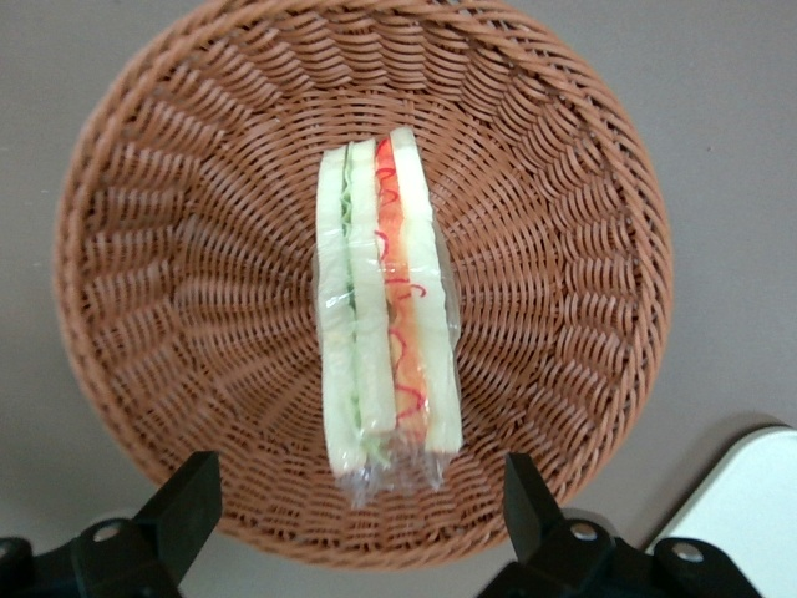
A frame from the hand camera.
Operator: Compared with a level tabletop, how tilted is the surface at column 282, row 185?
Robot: 7 deg.
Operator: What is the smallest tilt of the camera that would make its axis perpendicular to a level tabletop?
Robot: 13 deg.
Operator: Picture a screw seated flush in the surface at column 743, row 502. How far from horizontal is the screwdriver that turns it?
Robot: 82 deg.
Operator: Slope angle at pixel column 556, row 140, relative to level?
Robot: 61 deg.
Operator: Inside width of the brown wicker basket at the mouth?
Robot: 27.6 cm.
